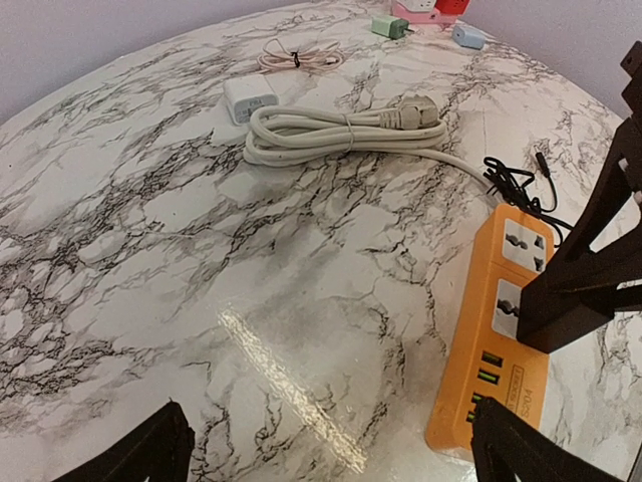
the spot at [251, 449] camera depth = 0.144 m
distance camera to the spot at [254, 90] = 0.269 m
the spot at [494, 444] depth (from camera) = 0.077 m
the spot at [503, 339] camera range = 0.153 m
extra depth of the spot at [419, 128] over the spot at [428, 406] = 0.098 m
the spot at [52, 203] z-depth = 0.220 m
